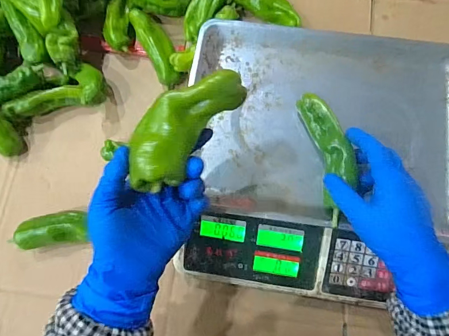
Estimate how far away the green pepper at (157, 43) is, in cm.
54.7
